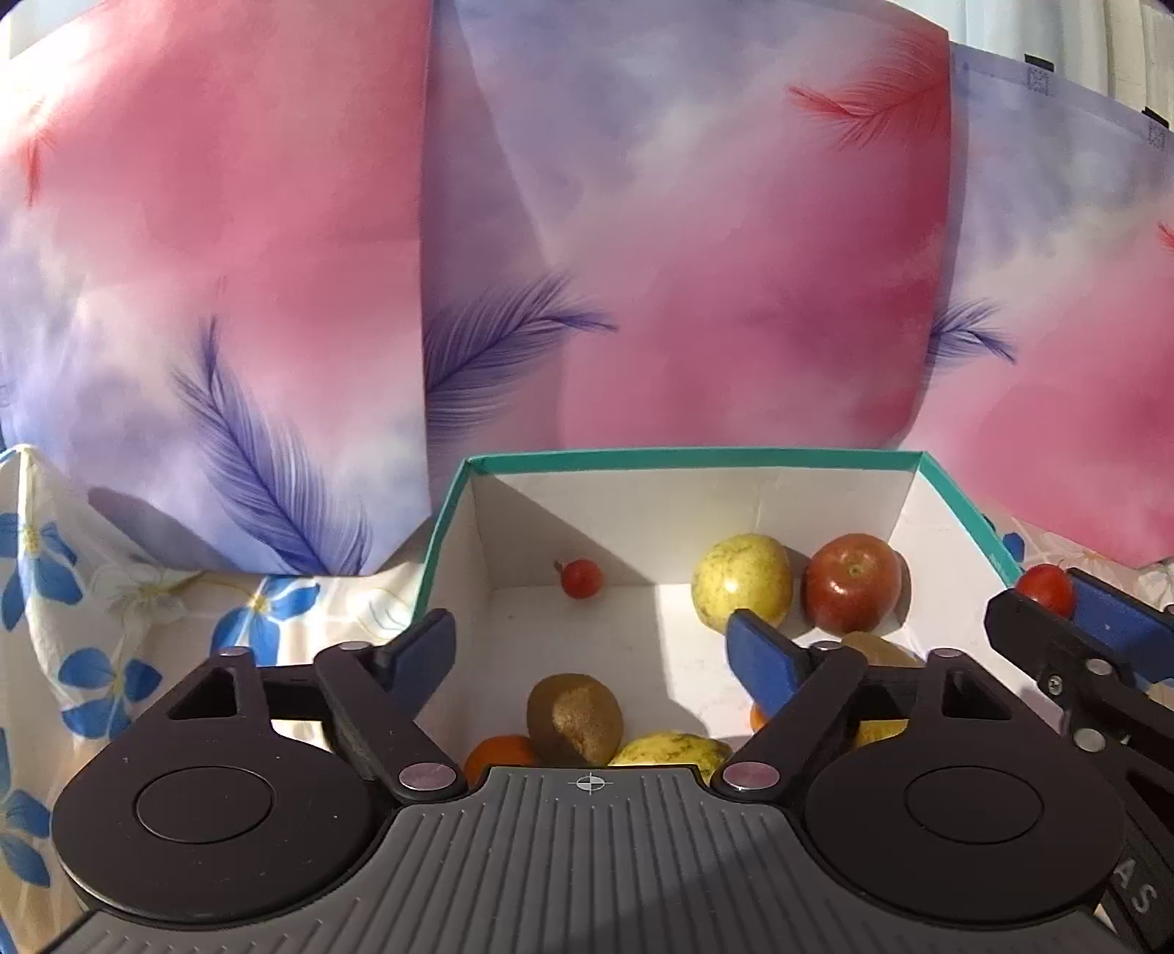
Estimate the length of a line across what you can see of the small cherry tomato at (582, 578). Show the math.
True size ≈ 3.0 cm
Opposite edges: (558, 581), (604, 576)
Size in pixels = √((604 - 558)² + (581 - 576)²) = 46 px
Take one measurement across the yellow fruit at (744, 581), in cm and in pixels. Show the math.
True size ≈ 6.1 cm
Opposite edges: (690, 589), (792, 575)
Size in pixels = √((792 - 690)² + (589 - 575)²) = 103 px
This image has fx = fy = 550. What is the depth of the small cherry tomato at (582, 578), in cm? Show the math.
Distance = focal length · true size / size in pixels = 550 · 3.0 / 46 = 35.9 cm
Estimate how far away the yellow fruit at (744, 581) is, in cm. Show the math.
Distance = focal length · true size / size in pixels = 550 · 6.1 / 103 = 32.6 cm
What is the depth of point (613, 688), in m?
0.303
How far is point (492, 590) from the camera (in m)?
0.365
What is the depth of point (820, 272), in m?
0.348
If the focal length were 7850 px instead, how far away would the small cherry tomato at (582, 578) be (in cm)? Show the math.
Distance = focal length · true size / size in pixels = 7850 · 3.0 / 46 = 512.0 cm
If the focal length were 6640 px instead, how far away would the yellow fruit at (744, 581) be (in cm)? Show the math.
Distance = focal length · true size / size in pixels = 6640 · 6.1 / 103 = 393.2 cm
